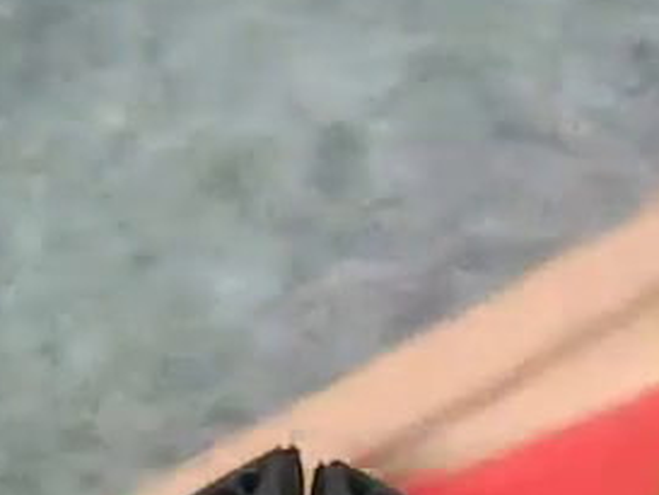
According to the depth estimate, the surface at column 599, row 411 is 16 cm from the camera.
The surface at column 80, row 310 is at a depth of 16 cm.
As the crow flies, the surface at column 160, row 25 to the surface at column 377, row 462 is 7 cm.
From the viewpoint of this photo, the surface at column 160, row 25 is 17 cm away.
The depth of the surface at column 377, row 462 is 15 cm.
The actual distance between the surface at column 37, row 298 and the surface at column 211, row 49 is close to 4 cm.
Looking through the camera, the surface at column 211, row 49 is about 17 cm away.
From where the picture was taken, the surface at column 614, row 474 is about 15 cm away.
